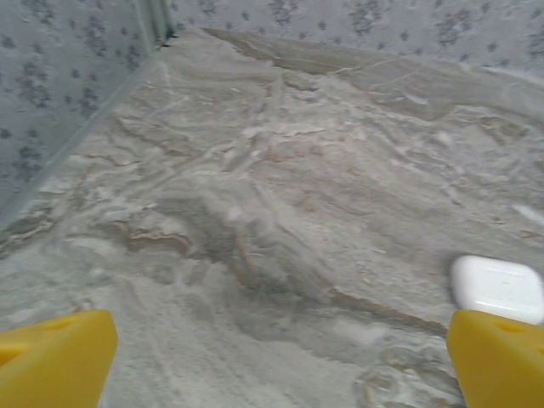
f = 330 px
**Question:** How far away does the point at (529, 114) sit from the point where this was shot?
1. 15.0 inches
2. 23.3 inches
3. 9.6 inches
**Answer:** 1. 15.0 inches

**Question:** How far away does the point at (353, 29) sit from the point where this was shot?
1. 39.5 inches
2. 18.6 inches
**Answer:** 2. 18.6 inches

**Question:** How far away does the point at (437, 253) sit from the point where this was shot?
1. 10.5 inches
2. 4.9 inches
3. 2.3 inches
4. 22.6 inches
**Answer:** 1. 10.5 inches

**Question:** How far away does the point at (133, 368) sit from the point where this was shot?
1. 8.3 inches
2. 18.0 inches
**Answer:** 1. 8.3 inches

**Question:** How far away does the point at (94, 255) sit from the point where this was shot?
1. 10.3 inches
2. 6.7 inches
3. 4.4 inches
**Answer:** 1. 10.3 inches

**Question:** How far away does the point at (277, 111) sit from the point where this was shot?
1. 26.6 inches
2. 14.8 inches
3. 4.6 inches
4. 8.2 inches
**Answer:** 2. 14.8 inches

